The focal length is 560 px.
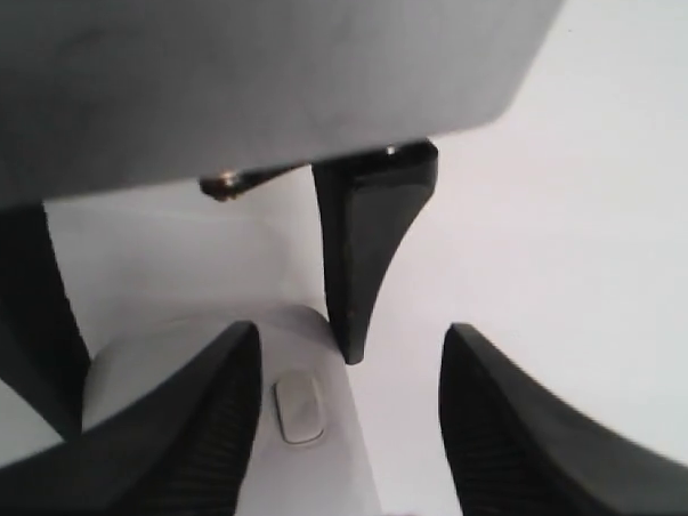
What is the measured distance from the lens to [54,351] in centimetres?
13.8

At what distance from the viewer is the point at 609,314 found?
204mm

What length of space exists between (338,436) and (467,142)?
0.443 feet

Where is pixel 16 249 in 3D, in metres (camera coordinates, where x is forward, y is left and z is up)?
(0.124, 0.071, 0.002)

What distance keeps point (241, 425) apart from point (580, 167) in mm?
194

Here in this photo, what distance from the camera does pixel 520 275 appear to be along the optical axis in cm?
20.7

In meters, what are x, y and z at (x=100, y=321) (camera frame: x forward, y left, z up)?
(0.184, 0.078, -0.020)

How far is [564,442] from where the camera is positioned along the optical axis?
0.073 metres

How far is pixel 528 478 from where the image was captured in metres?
0.063

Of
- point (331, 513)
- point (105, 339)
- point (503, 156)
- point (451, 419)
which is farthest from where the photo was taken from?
point (503, 156)

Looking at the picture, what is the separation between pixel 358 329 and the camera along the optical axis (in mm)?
158

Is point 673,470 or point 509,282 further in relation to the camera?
point 509,282

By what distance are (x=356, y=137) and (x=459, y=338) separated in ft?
0.200

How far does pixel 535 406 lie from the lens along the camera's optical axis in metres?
0.083

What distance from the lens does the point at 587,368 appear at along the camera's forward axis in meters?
0.195

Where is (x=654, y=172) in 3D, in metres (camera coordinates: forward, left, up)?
(0.234, -0.129, 0.035)

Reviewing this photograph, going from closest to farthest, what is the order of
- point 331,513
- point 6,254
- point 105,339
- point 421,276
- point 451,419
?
point 451,419 < point 6,254 < point 331,513 < point 105,339 < point 421,276

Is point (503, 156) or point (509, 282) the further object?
point (503, 156)

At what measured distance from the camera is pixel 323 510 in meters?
0.142

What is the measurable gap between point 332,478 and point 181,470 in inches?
3.47

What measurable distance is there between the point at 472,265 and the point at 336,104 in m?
0.160

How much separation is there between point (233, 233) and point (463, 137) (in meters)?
0.103

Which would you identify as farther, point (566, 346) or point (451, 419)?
point (566, 346)
